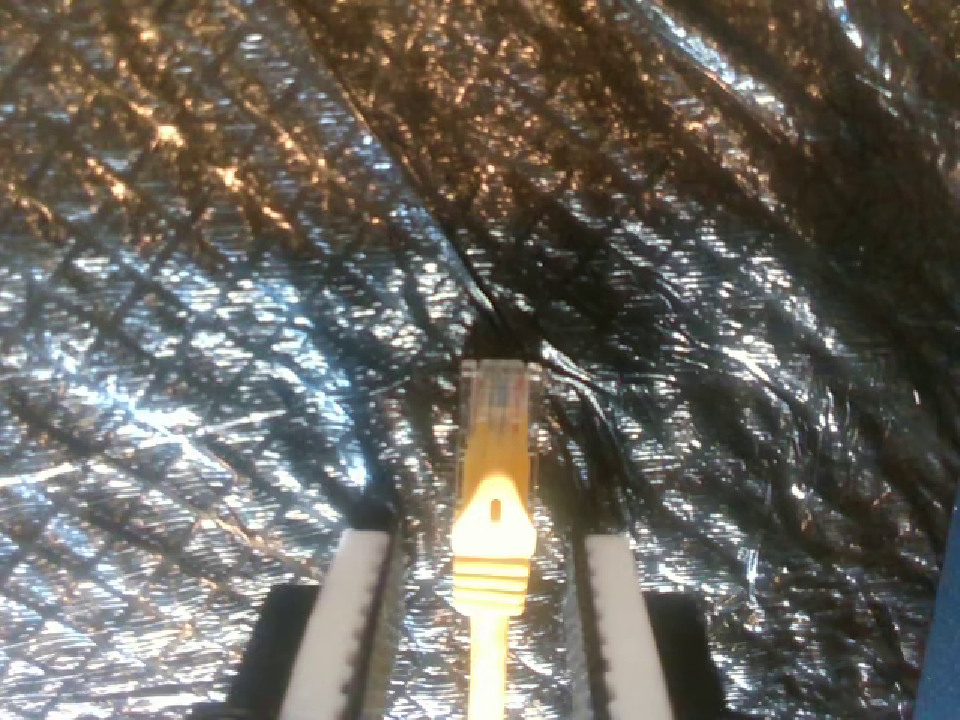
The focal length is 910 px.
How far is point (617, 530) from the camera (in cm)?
14.7
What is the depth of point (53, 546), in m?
0.136
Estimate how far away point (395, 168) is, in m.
0.122
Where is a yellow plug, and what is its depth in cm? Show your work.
Pixel: (495, 536)
Edge pixels: (452, 539), (534, 540)
Span in the image = √((534 − 452)² + (540 − 539)²) = 82 px
Physical span ≈ 1.2 cm
Depth = focal length × physical span ÷ span in the image = 910 × 1.2 ÷ 82 = 13.3 cm
